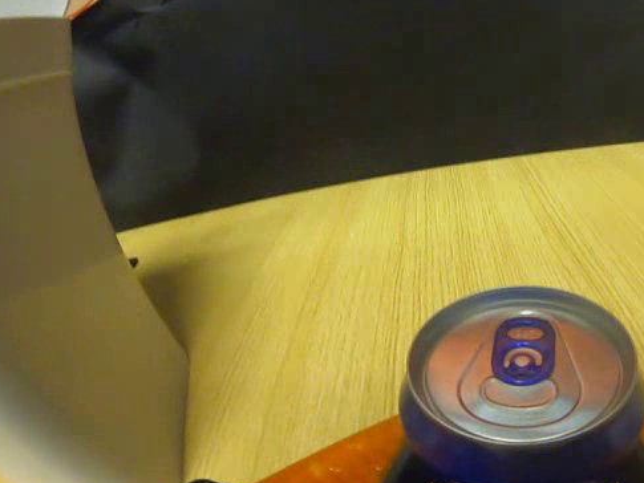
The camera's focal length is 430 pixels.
What's the distance from my viewpoint to the point at column 509, row 321? Tell me briefly. -> Approximately 10.2 centimeters.
how far the point at column 509, row 321 from the point at column 239, row 451
Tell me briefly. -> It's about 22.8 centimeters.
I'd like the distance from the camera to the point at column 367, row 82. Tell me briefly. -> Close to 47.3 centimeters.
What depth does the camera see the point at column 250, row 194 at? Tell me briefly. -> It's 60.7 centimeters away.
i need the depth for the point at column 371, row 418
Tell me briefly. -> Depth: 23.9 centimeters.
